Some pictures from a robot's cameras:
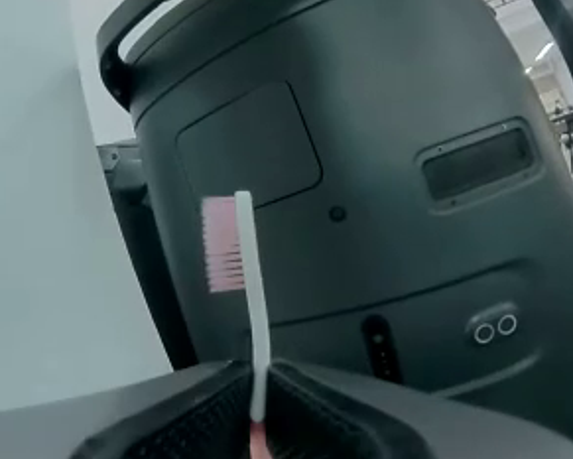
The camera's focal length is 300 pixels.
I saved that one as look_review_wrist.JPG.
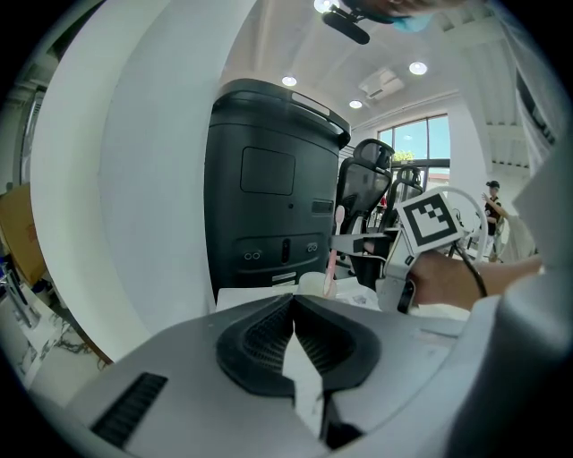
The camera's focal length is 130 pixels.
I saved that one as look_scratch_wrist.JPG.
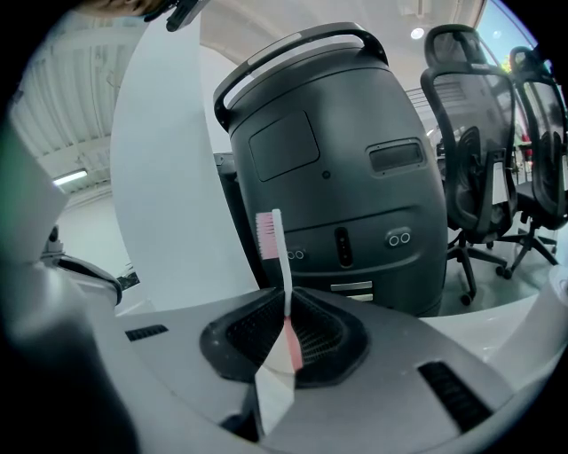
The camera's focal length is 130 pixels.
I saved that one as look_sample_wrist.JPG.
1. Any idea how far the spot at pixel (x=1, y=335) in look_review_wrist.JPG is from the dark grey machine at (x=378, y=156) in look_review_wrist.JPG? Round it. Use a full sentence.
From the spot at pixel (x=1, y=335) in look_review_wrist.JPG to the dark grey machine at (x=378, y=156) in look_review_wrist.JPG it is 0.39 m.
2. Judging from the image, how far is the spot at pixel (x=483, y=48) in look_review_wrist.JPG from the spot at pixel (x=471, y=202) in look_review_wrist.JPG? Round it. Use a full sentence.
The Euclidean distance from the spot at pixel (x=483, y=48) in look_review_wrist.JPG to the spot at pixel (x=471, y=202) in look_review_wrist.JPG measures 0.16 m.
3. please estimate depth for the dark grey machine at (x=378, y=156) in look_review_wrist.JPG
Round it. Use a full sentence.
The range from the camera to the dark grey machine at (x=378, y=156) in look_review_wrist.JPG is 0.28 m.
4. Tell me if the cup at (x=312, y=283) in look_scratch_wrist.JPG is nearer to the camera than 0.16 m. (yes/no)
no
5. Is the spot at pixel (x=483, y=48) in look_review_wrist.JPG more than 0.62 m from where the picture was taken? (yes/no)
no
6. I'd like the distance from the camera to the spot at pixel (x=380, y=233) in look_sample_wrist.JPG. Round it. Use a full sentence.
The depth of the spot at pixel (x=380, y=233) in look_sample_wrist.JPG is 0.24 m.
